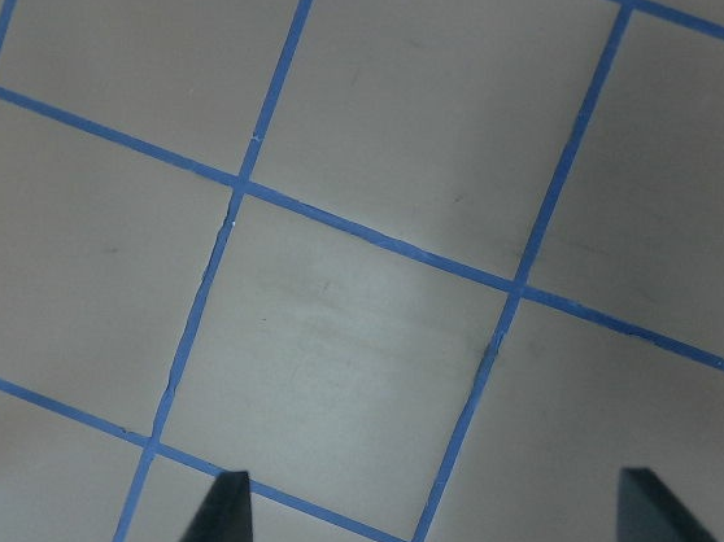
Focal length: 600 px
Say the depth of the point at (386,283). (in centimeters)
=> 49.1cm
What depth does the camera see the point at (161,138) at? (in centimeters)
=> 50.2cm
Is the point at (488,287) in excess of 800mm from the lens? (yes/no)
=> No
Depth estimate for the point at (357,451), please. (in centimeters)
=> 50.5cm
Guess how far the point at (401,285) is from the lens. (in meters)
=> 0.490m
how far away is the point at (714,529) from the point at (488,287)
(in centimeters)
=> 27.0cm
